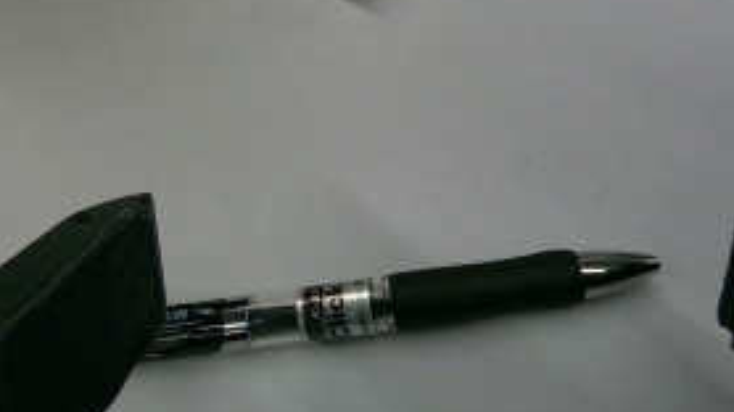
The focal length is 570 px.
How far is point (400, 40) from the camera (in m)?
0.170
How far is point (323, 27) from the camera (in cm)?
17.8
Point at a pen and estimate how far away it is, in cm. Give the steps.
Location: (431, 297)
Endpoints: (398, 272), (407, 330)
Apparent size = √((407 − 398)² + (330 − 272)²) = 59 px
Physical size ≈ 1.2 cm
Distance = focal length × physical size ÷ apparent size = 570 × 1.2 ÷ 59 = 11.6 cm
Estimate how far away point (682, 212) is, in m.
0.127
